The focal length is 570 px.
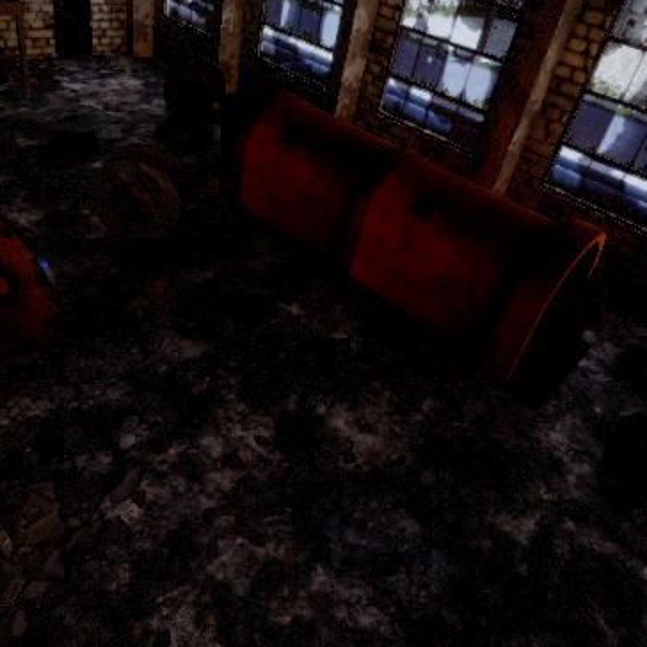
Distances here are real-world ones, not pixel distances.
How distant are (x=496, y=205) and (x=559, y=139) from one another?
12.7 ft

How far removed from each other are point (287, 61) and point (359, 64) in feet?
22.0

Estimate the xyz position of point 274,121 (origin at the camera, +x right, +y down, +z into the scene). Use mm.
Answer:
(-926, -3867, 10483)

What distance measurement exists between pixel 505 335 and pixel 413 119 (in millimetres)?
10620

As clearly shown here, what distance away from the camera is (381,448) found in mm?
7515

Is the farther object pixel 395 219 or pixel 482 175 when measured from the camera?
pixel 482 175

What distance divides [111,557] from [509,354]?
18.9 ft

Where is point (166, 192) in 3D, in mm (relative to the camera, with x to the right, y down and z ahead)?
(-2684, -2276, 9534)

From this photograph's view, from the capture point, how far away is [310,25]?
98.8 ft

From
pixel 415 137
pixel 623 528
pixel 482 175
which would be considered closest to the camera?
pixel 623 528

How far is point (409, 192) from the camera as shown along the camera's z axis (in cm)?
910

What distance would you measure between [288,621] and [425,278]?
17.7ft

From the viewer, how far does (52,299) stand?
6.66 meters

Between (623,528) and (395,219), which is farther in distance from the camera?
(395,219)

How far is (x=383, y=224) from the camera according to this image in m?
9.29

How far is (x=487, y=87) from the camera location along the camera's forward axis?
1031 inches

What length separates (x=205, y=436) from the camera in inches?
281

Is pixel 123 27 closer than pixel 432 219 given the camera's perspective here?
No

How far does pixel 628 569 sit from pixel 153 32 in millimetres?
19457

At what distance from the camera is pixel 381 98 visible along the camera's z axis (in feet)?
44.9

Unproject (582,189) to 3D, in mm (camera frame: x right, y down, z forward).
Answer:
(6648, -3525, 14431)

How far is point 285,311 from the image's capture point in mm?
9202

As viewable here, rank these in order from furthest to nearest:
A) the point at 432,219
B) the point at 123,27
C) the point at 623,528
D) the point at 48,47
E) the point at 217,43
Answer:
the point at 123,27
the point at 48,47
the point at 217,43
the point at 432,219
the point at 623,528
